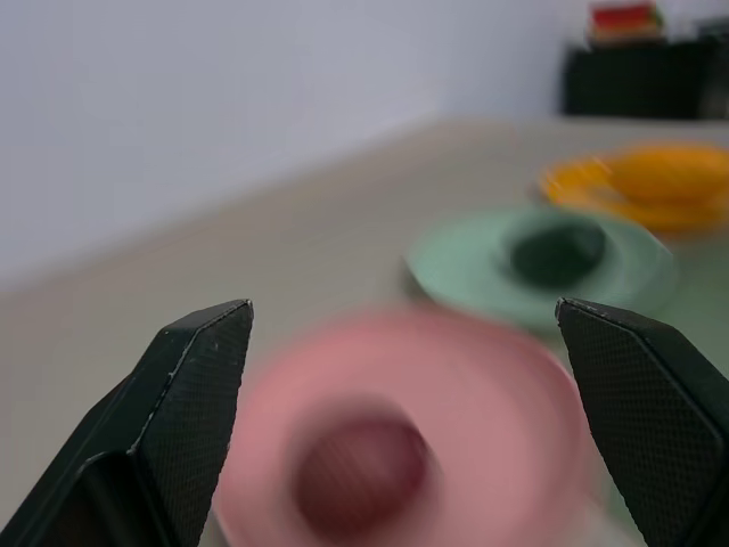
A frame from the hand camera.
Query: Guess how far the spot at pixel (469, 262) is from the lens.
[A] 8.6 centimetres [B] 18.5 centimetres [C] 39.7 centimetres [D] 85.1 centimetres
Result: [C]
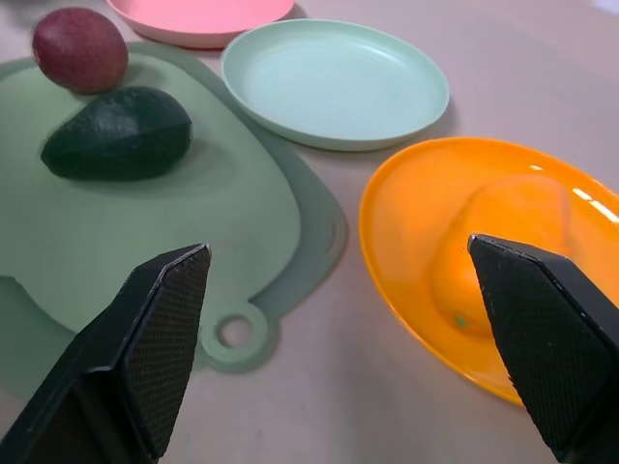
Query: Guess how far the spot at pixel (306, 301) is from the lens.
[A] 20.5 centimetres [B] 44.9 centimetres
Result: [A]
